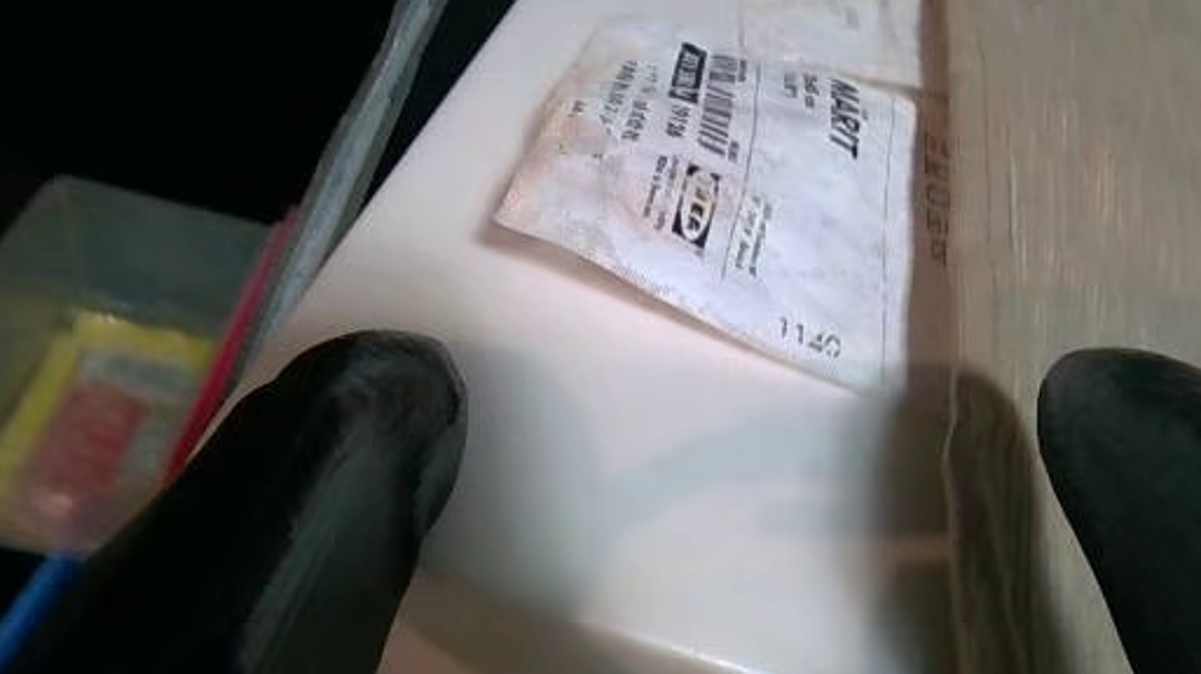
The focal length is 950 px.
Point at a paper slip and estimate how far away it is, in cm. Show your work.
Pixel: (731, 181)
Edges: (554, 96), (909, 258)
Apparent span = sqrt((909 - 554)^2 + (258 - 96)^2) = 390 px
Actual span: about 5.8 cm
Depth = focal length * actual span / apparent span = 950 * 5.8 / 390 = 14.1 cm
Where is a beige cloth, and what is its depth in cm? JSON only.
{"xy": [1183, 80], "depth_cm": 20.2}
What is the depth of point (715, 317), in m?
0.12
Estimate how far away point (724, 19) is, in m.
0.18
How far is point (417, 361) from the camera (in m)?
0.09
